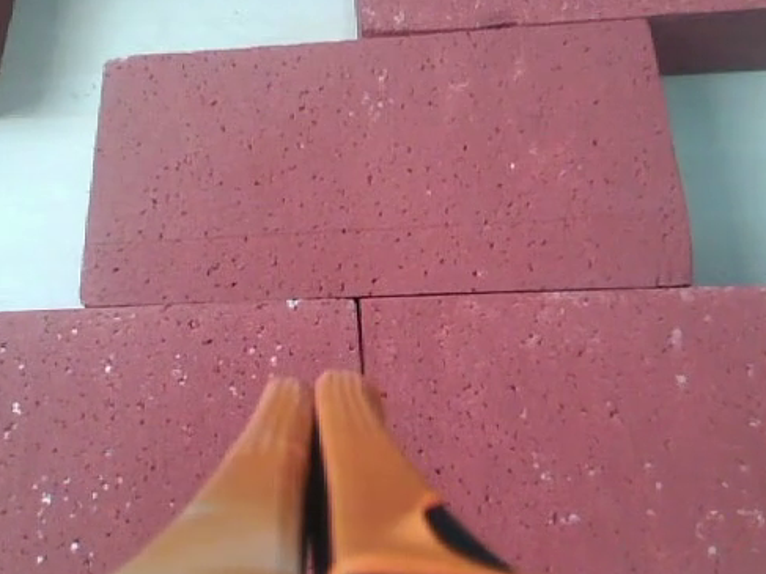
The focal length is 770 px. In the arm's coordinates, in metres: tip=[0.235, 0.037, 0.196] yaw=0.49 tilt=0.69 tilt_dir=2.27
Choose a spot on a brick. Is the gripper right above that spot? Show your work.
Brick: pixel (497, 159)
Spot straight below the gripper: (386, 460)
Gap right in the picture ≈ 0.045 m
Gap up in the picture ≈ 0.116 m
Picture right, in the arm's axes = (cos(yaw), sin(yaw)) = (cos(0.49), sin(0.49)) = (0.882, 0.471)
Picture up, in the arm's axes = (-sin(yaw), cos(yaw)) = (-0.471, 0.882)
Move = gap right × picture right + gap up × picture up = 0.045 × (0.882, 0.471) + 0.116 × (-0.471, 0.882) = (-0.015, 0.124) m
Target = tip + move = (0.235, 0.037) + (-0.015, 0.124) = (0.220, 0.161) m
Length of the move = √((-0.015)² + 0.124²) = 0.125 m
Lined up (within 0.02 m)? 0.125 ≥ 0.02, so no
